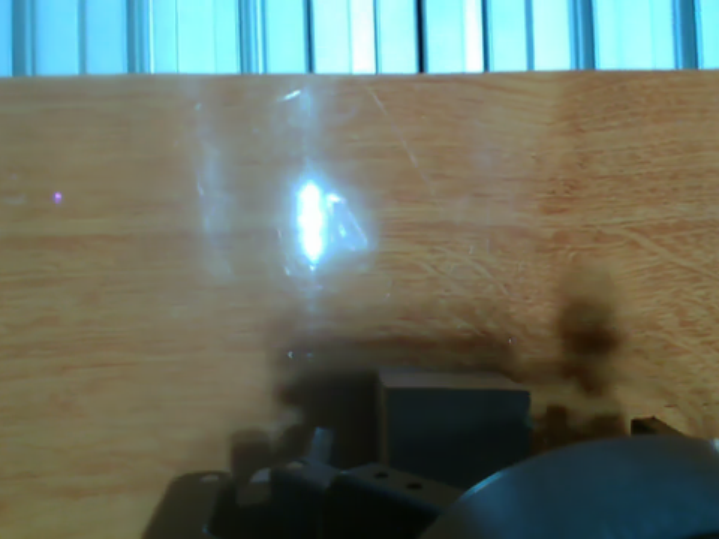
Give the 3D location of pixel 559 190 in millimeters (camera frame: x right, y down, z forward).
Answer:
(83, -33, 281)

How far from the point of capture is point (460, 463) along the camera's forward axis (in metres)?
0.22

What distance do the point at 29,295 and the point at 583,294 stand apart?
0.22 meters

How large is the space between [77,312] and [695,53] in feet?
0.91

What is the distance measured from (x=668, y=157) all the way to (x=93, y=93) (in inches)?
9.31

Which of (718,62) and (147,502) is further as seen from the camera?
(718,62)

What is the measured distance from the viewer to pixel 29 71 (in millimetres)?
273

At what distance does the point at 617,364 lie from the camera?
28.0 centimetres

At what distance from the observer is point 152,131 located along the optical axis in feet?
0.89

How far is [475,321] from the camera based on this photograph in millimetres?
277

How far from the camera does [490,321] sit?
27.7cm

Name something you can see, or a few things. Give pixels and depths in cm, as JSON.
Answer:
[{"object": "block", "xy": [454, 424], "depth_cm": 22.4}]

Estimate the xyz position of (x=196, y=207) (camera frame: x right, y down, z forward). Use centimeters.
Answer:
(-6.5, -2.5, 27.2)

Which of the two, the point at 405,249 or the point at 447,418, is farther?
the point at 405,249

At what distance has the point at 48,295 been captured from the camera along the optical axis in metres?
0.27

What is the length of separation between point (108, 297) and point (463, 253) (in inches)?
5.63

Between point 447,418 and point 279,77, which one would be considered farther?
point 279,77

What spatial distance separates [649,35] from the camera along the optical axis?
28.8cm
